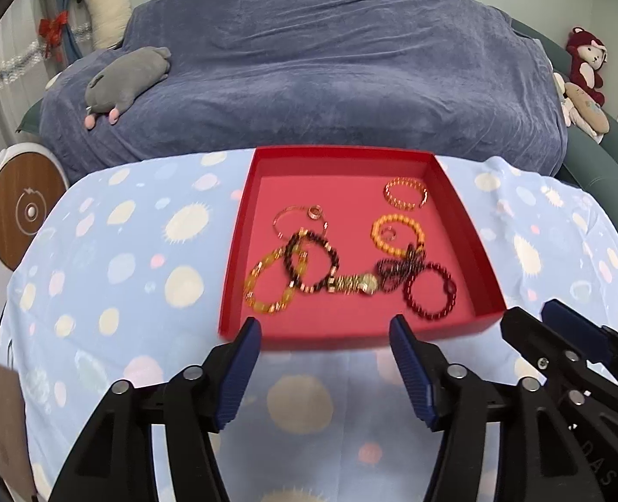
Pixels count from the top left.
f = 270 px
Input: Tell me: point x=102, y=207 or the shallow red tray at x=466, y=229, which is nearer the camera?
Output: The shallow red tray at x=466, y=229.
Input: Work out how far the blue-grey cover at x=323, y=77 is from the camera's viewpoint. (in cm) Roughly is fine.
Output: 74 centimetres.
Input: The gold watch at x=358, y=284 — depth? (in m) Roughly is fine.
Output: 0.25 metres.
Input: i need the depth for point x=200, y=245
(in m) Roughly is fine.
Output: 0.29 metres.
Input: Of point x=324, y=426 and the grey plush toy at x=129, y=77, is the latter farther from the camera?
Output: Yes.
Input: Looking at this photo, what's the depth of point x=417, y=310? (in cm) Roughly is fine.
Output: 24 centimetres.
